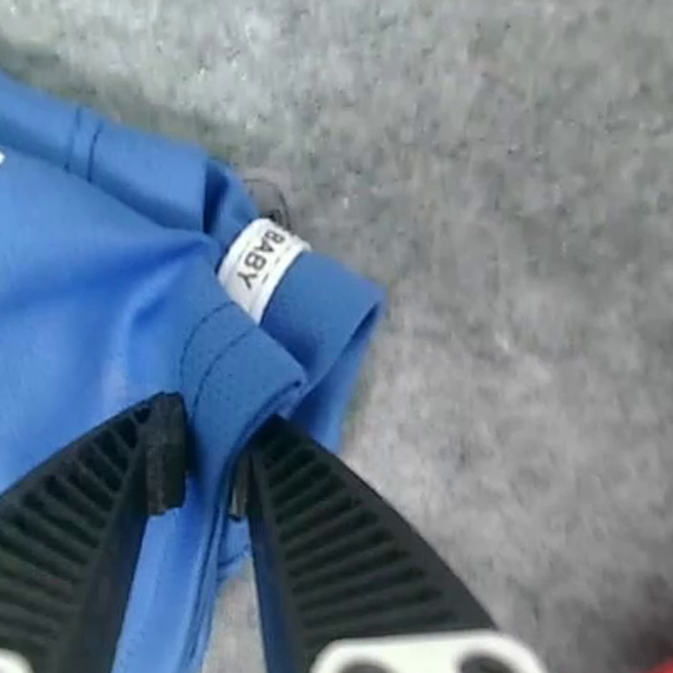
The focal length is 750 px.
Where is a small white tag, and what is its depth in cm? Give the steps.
Pixel: (264, 251)
Edges: (231, 248), (280, 281)
Apparent span = √((280 − 231)² + (281 − 248)²) = 59 px
Actual span ≈ 1.1 cm
Depth = focal length × actual span ÷ apparent span = 750 × 1.1 ÷ 59 = 14.0 cm
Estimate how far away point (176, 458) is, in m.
0.123
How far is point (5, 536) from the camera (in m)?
0.094
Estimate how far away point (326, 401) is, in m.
0.140
